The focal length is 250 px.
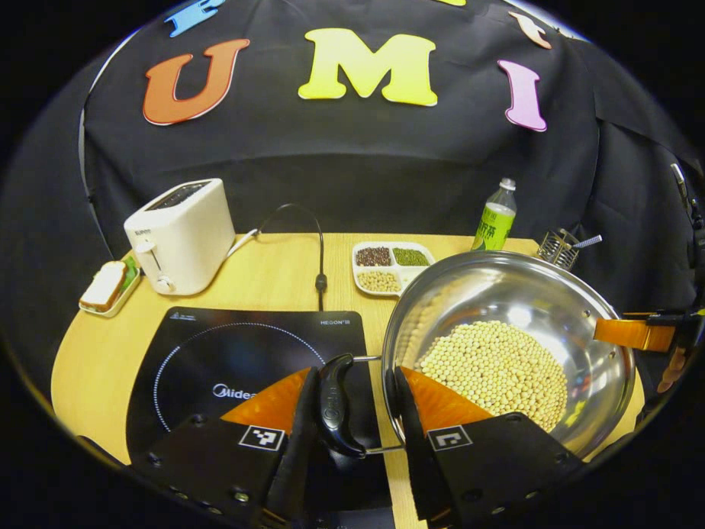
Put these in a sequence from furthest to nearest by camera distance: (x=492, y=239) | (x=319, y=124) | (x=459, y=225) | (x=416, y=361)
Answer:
(x=459, y=225), (x=319, y=124), (x=492, y=239), (x=416, y=361)

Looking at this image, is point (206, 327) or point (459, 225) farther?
point (459, 225)

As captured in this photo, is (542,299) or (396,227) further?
(396,227)

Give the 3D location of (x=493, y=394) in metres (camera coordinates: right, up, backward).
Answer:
(0.116, -0.123, -0.151)

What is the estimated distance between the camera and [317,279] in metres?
0.377

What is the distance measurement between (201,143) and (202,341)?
1.762 ft

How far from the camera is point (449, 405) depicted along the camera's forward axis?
0.276 feet

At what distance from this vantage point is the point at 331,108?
1.505ft

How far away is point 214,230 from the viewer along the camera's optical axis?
0.386 meters

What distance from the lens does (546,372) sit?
6.23 inches

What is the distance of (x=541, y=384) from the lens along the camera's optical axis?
0.148 meters

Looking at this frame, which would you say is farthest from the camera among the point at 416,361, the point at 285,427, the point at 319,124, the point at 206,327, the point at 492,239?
the point at 319,124

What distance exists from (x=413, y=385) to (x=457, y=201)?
62.5 cm

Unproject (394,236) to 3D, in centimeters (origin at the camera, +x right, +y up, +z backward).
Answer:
(9.2, 7.2, -53.3)

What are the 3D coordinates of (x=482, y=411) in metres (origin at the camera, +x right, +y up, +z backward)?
(0.054, -0.070, -0.074)

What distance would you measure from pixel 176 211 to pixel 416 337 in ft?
1.141

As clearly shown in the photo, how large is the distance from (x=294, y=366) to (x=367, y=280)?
201 mm

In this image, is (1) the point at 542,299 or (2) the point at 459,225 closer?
(1) the point at 542,299

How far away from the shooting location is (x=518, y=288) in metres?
0.210

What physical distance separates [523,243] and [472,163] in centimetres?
27.9

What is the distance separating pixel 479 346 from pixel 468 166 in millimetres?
564

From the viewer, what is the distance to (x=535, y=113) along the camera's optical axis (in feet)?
1.365

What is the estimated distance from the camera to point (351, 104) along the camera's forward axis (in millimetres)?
459
